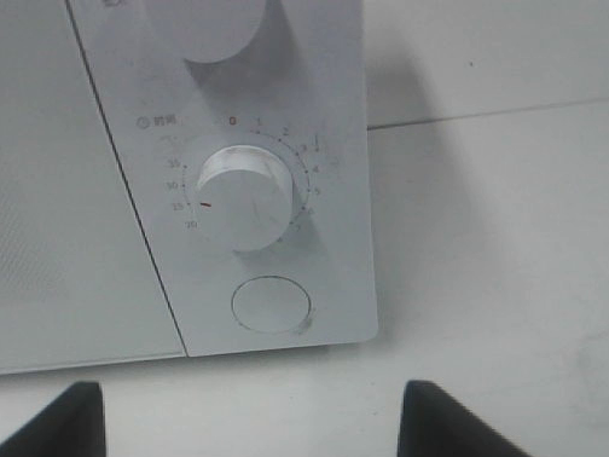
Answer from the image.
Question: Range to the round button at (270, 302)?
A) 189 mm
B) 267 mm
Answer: B

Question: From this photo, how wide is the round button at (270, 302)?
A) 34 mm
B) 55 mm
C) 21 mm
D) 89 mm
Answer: A

